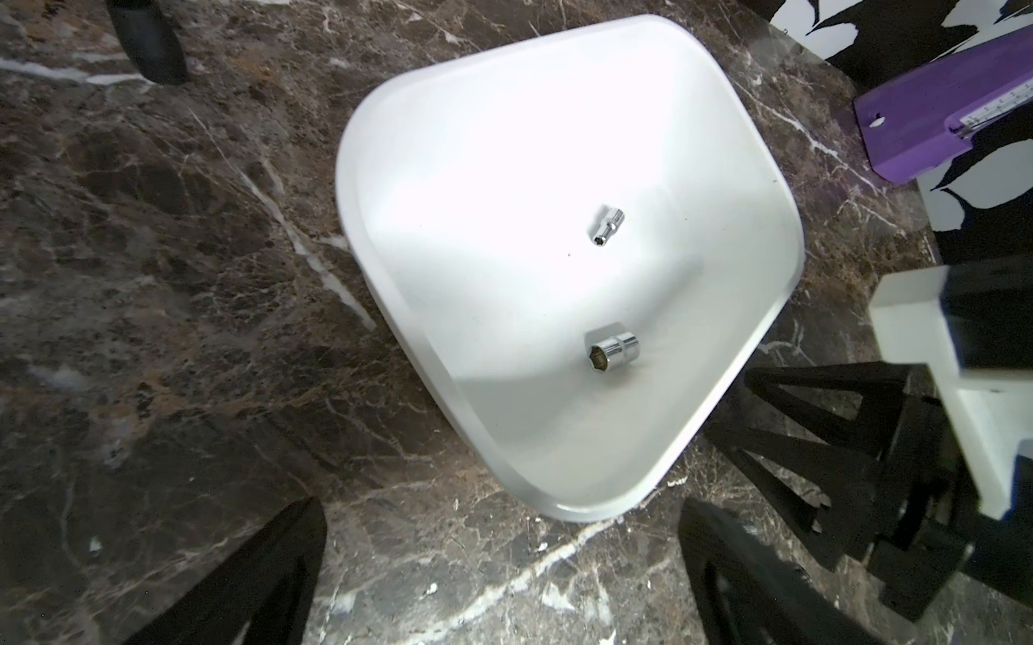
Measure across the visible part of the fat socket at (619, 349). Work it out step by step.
True size ≈ 2.8 cm
Edges: (591, 360), (638, 342)
Apparent size = √((638 - 591)² + (360 - 342)²) = 50 px
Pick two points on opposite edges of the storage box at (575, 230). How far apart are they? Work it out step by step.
True size ≈ 16.1 cm
Edges: (472, 55), (695, 434)
Apparent size = √((695 - 472)² + (434 - 55)²) = 440 px
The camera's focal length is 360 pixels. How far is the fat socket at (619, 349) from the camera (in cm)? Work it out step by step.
Depth = focal length · true size / apparent size = 360 · 2.8 / 50 = 20.2 cm
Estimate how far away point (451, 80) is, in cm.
13.7
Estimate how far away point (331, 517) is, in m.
0.144
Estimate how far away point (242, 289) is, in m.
0.149
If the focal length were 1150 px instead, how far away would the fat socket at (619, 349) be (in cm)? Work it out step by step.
Depth = focal length · true size / apparent size = 1150 · 2.8 / 50 = 64.4 cm
